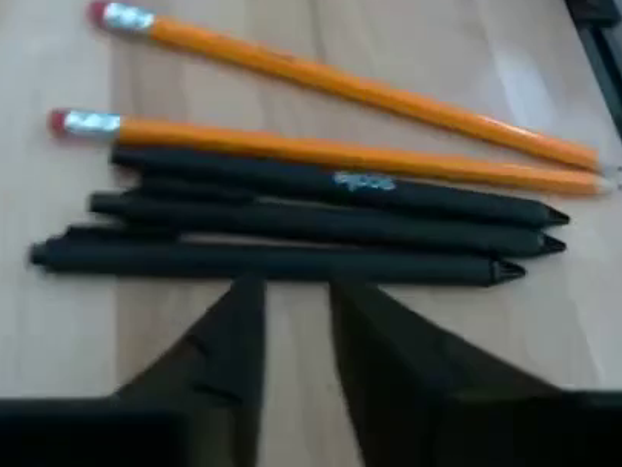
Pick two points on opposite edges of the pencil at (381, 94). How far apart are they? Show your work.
Actual size ~ 18.1 cm
Endpoints: (89, 8), (598, 159)
Apparent size = sqrt((598 - 89)**2 + (159 - 8)**2) = 531 px
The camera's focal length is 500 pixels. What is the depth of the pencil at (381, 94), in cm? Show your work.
Distance from the camera = focal length * actual size / apparent size = 500 * 18.1 / 531 = 17.0 cm
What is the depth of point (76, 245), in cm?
12.9
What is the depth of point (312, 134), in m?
0.159
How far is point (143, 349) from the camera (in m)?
0.127
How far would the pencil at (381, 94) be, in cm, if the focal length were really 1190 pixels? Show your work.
Distance from the camera = focal length * actual size / apparent size = 1190 * 18.1 / 531 = 40.6 cm
